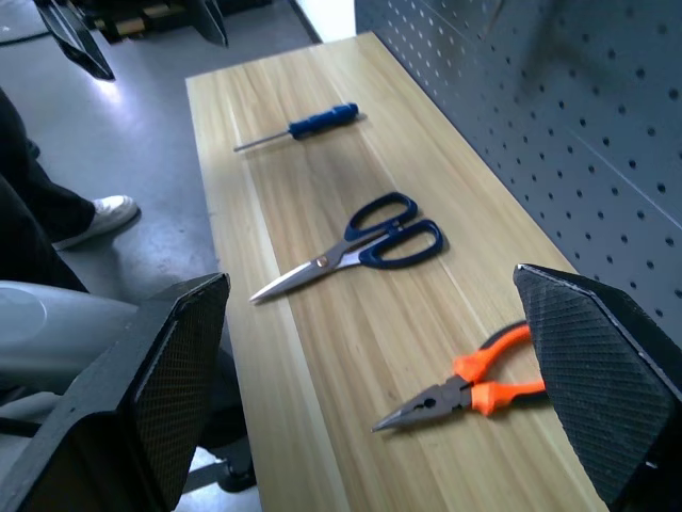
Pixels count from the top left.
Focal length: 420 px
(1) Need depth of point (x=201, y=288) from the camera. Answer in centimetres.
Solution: 8.7 cm
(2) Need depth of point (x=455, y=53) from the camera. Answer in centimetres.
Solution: 43.3 cm
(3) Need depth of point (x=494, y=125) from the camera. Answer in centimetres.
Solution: 40.1 cm
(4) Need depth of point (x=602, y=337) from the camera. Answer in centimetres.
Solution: 7.1 cm
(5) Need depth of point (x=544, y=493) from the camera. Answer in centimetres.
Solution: 25.3 cm
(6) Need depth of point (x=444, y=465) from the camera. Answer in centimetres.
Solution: 26.8 cm
